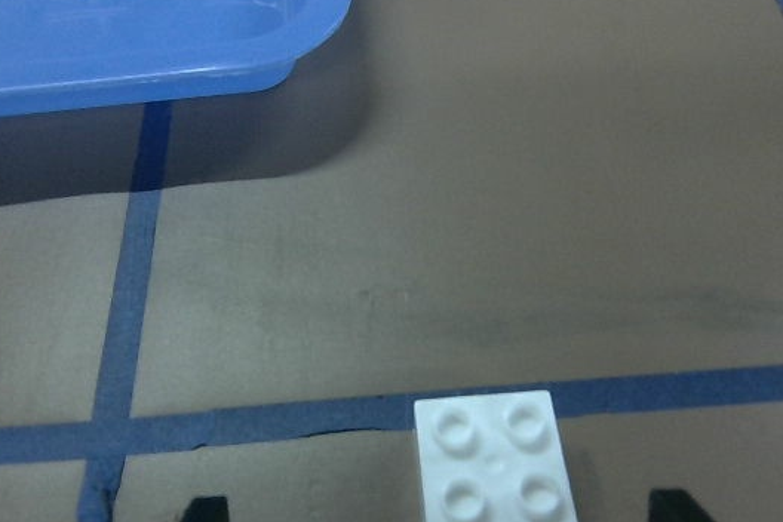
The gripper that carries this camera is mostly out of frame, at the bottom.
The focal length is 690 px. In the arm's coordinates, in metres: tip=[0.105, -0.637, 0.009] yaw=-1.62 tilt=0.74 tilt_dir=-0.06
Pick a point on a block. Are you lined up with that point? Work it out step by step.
Block: at (494, 481)
Spot straight below the gripper: (434, 510)
Offset right in the picture: about 0.012 m
Offset up in the picture: about 0.003 m
Picture right, in the arm's axes = (cos(yaw), sin(yaw)) = (cos(-1.62), sin(-1.62)) = (-0.049, -0.999)
Picture up, in the arm's axes = (-sin(yaw), cos(yaw)) = (0.999, -0.049)
Move = offset right * picture right + offset up * picture up = 0.012 * (-0.049, -0.999) + 0.003 * (0.999, -0.049) = (0.002, -0.012) m
Goal = tip + move = (0.105, -0.637) + (0.002, -0.012) = (0.107, -0.649) m
Distance to move = sqrt(0.002^2 + (-0.012)^2) = 0.012 m
Lined up (within 0.02 m)? 0.012 < 0.02, so yes
